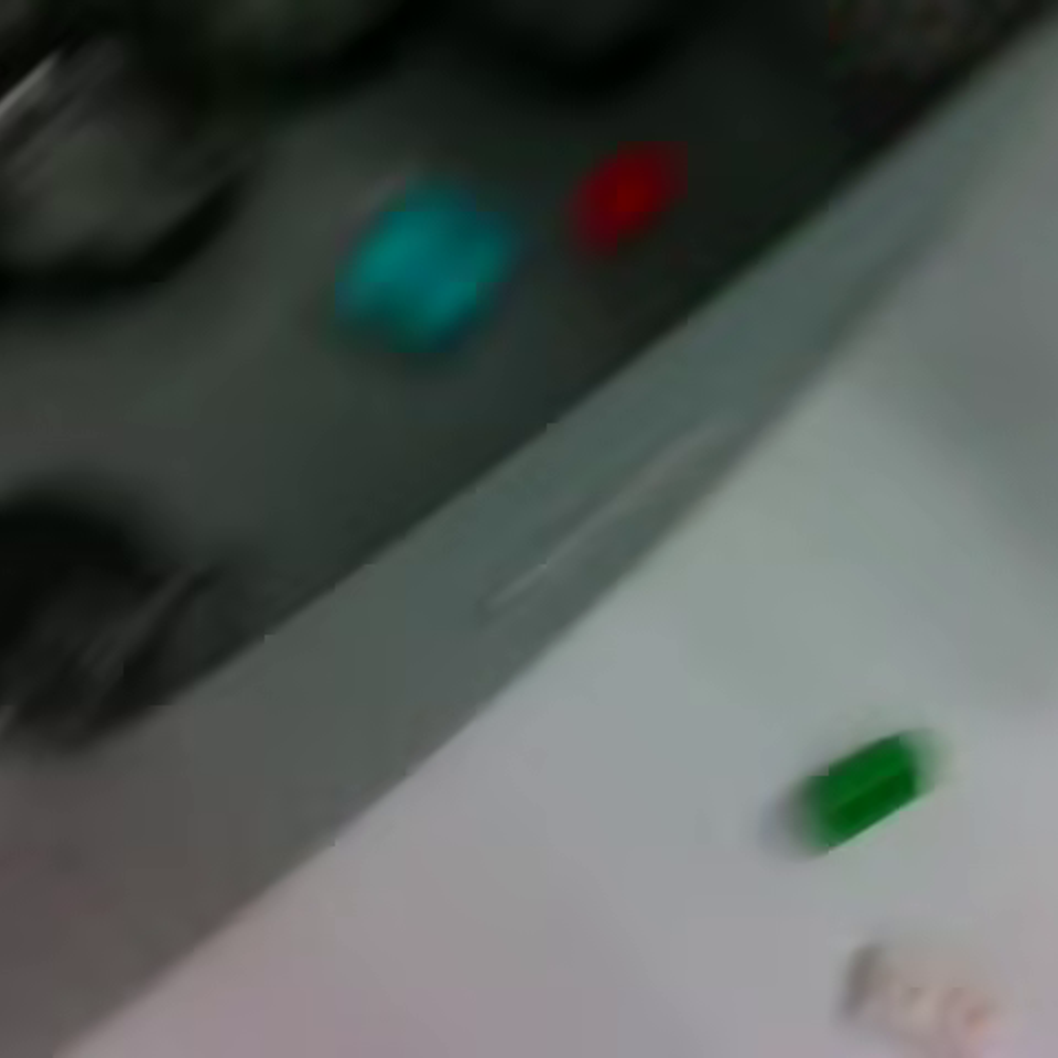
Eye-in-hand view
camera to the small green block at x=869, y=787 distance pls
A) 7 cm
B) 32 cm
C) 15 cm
B
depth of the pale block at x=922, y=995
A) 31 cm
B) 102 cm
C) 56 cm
A
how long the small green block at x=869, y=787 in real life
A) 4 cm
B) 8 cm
A
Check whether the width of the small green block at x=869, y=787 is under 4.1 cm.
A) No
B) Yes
B
